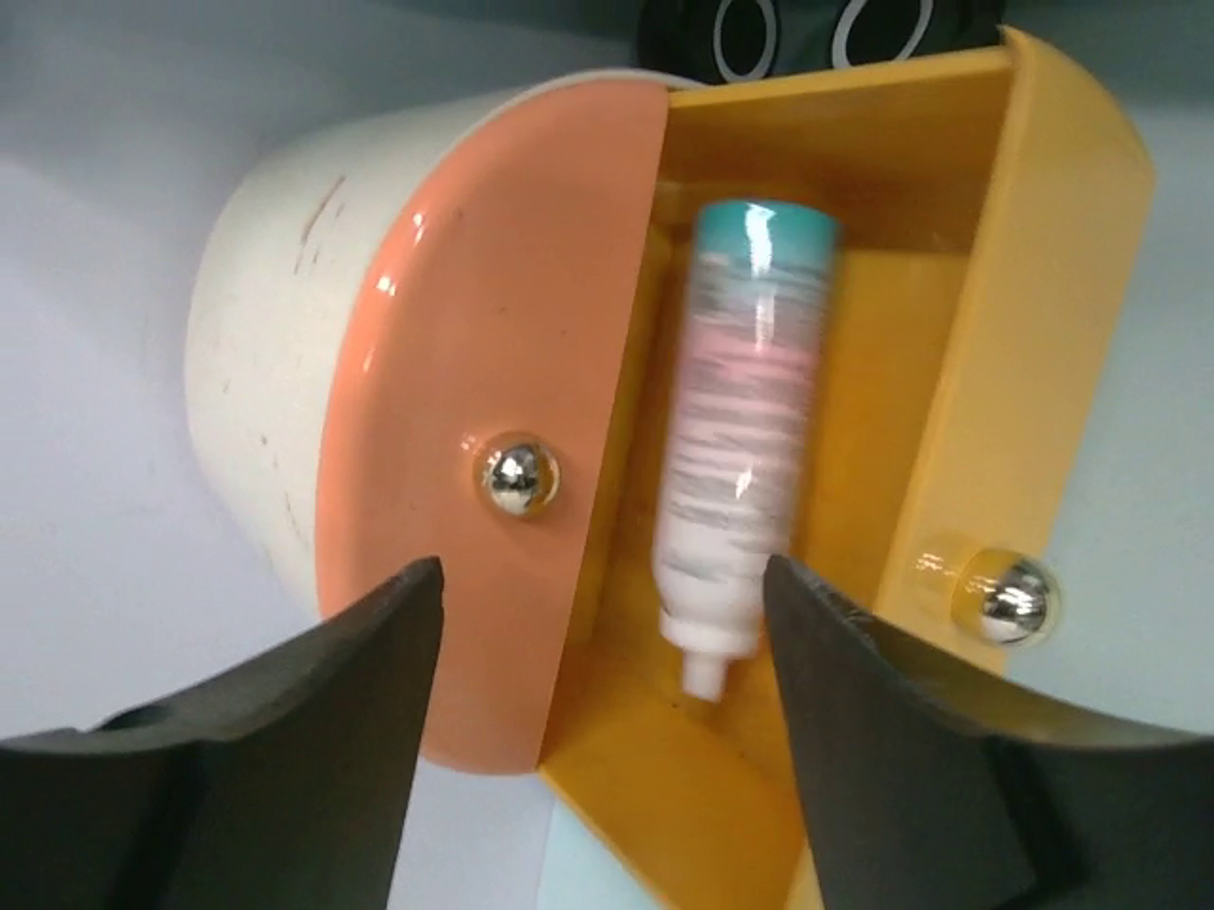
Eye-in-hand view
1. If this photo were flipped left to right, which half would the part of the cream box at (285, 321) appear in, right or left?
Right
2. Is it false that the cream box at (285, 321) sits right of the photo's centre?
Yes
